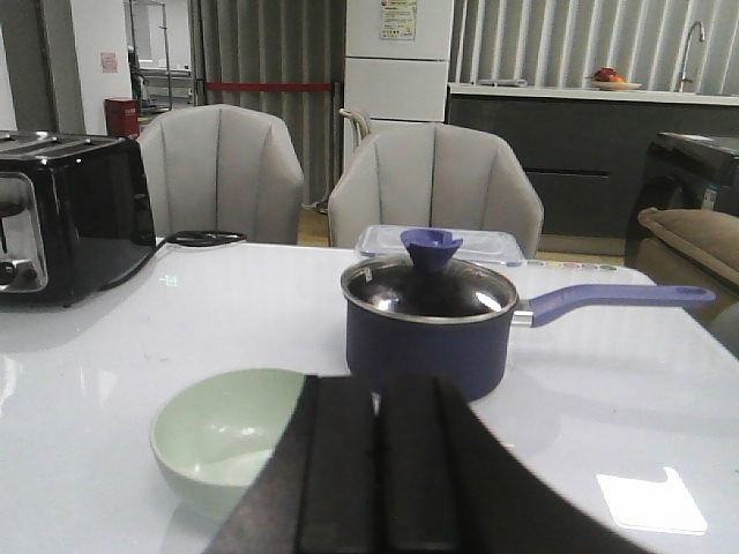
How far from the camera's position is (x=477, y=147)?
1400mm

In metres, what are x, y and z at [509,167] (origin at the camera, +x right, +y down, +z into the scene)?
(0.341, -0.227, 1.349)

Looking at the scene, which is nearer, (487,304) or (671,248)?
(487,304)

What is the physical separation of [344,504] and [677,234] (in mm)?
1699

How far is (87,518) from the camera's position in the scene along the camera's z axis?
1.254 ft

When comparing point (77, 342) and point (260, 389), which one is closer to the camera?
point (260, 389)

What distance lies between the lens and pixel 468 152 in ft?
4.596

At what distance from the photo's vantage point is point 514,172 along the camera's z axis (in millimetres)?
1340

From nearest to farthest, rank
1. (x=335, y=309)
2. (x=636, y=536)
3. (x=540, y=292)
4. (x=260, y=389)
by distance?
(x=636, y=536)
(x=260, y=389)
(x=335, y=309)
(x=540, y=292)

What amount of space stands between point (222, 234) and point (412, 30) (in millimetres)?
2716

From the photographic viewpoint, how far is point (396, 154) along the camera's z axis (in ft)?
4.605

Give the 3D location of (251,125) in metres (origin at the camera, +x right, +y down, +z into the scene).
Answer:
(-0.323, -0.391, 1.609)

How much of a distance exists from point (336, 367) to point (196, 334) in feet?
0.569

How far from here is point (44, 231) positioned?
645 millimetres

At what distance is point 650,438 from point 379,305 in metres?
0.259

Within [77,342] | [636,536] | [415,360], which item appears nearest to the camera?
[636,536]

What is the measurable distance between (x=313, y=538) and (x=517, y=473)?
0.031 metres

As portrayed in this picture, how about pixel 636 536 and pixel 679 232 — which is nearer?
pixel 636 536

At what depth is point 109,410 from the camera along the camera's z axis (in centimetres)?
50.0

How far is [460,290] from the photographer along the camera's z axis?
1.748 ft

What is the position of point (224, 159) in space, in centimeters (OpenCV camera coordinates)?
(-40.0, -29.5, 161.7)

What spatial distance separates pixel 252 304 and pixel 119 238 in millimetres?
214

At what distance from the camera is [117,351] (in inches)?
23.58
